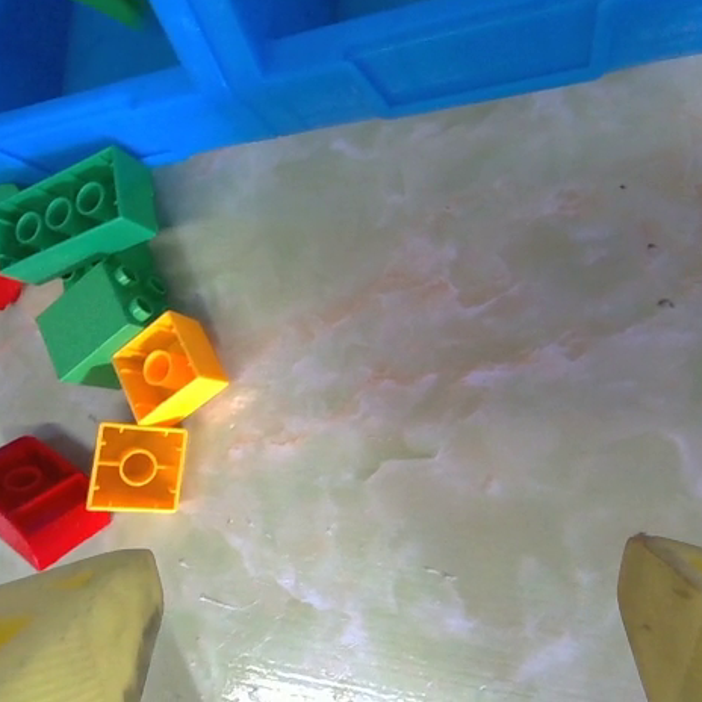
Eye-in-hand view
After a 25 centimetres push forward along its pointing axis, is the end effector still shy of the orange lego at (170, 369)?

nope

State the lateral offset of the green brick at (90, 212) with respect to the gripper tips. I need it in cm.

About 11.0 centimetres to the left, I think.

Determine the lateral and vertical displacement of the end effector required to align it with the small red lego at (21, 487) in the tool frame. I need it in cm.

Shift 14.7 centimetres to the left and 8.2 centimetres down.

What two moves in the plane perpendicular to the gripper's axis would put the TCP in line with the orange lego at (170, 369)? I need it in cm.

Aligning the claw with the orange lego at (170, 369) in the gripper's frame takes 8.0 centimetres to the left and 3.0 centimetres down.

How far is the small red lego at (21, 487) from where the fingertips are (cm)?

It measures 20.7 centimetres.

